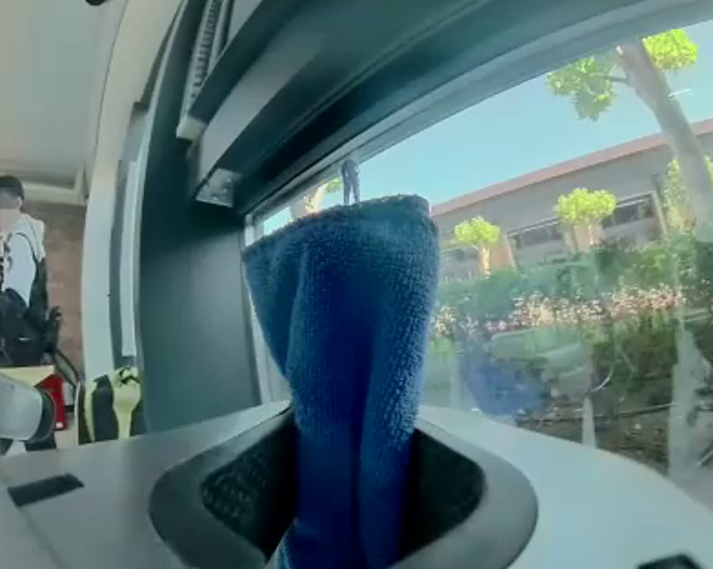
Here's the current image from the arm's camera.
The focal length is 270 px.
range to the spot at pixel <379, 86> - 15.9 cm
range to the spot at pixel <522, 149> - 16.1 cm
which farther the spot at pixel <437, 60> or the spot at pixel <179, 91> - The spot at pixel <179, 91>
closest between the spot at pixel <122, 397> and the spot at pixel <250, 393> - The spot at pixel <250, 393>
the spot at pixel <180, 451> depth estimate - 5.4 cm
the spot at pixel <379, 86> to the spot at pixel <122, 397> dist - 88.3 cm
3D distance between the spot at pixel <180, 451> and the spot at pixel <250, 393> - 25.8 cm
